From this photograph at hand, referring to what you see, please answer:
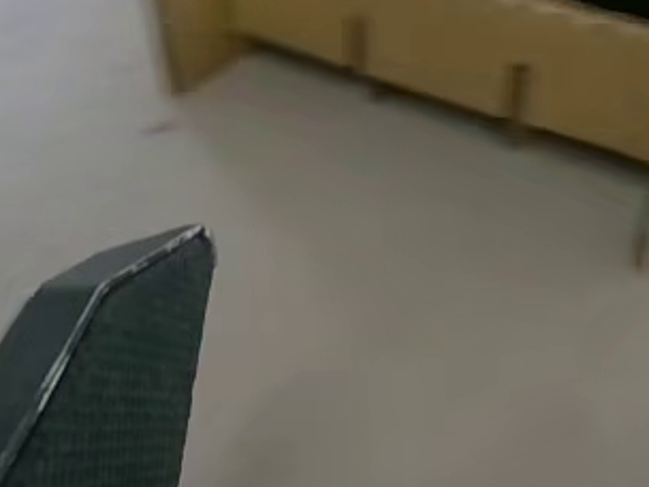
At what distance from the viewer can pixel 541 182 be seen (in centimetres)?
21.0

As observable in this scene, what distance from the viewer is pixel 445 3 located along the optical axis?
0.691ft

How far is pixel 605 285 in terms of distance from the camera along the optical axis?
0.590ft

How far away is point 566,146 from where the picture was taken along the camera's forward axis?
22.2 centimetres

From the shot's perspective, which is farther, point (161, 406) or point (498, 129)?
point (498, 129)

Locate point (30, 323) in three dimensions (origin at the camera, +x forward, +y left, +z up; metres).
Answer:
(0.074, 0.024, -0.007)

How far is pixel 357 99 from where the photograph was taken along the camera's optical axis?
0.809 ft

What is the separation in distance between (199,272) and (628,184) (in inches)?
5.60

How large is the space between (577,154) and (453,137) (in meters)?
0.034

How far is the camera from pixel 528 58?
0.667ft

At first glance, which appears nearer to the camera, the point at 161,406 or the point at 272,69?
the point at 161,406

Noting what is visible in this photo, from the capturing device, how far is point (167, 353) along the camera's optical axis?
0.090 metres

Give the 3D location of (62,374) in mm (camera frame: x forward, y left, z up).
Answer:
(68, 20, -10)

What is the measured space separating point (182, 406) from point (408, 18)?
150 millimetres

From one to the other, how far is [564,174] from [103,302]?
160 mm

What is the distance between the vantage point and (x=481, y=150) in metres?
0.223

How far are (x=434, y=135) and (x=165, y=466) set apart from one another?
0.521 ft

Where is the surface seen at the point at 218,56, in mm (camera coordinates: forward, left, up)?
(253, 31, 56)

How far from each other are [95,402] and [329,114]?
17.7 cm

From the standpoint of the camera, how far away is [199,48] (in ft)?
0.806
